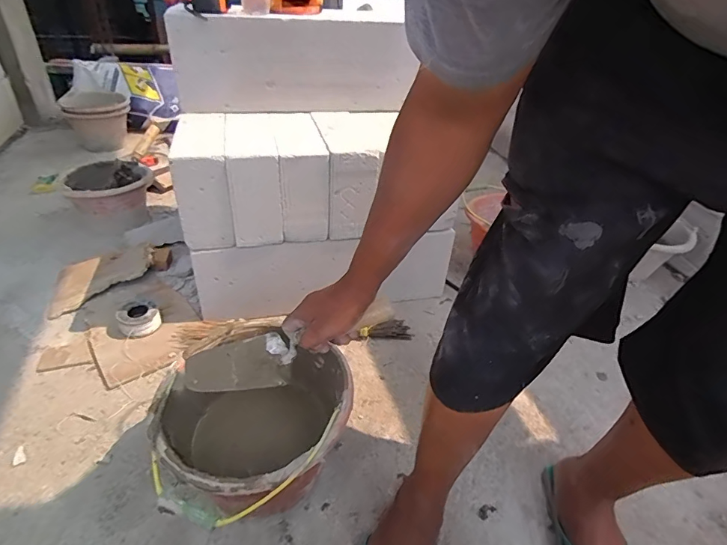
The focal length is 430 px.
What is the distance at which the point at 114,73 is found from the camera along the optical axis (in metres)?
2.07

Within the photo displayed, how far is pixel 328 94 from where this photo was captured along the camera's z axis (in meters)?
1.06

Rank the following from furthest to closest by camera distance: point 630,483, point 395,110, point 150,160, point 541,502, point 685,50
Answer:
point 150,160
point 395,110
point 541,502
point 630,483
point 685,50

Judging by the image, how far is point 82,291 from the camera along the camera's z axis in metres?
1.06

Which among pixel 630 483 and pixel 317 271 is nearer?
pixel 630 483

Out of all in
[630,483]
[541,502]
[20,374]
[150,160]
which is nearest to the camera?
[630,483]

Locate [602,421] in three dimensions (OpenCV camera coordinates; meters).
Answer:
(0.471, 0.295, 0.856)

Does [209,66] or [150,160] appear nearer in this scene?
[209,66]

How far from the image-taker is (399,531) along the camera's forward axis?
22.81 inches

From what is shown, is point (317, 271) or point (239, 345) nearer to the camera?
point (239, 345)

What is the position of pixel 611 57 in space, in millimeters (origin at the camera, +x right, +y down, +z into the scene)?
(216, -188, 378)

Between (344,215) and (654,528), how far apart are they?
77.5 cm

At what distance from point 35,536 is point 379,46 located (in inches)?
44.34

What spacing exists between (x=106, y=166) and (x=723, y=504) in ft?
5.68

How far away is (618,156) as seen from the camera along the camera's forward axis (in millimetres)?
374

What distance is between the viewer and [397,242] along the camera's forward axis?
49.0 centimetres

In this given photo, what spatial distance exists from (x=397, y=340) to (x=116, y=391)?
1.925ft

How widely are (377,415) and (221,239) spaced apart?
1.563ft

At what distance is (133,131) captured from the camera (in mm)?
2038

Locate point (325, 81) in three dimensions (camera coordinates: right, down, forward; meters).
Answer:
(-0.092, -0.462, 1.049)

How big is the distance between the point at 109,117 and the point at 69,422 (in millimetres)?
1556

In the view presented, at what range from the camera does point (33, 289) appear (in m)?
1.09

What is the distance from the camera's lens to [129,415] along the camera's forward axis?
0.80 m
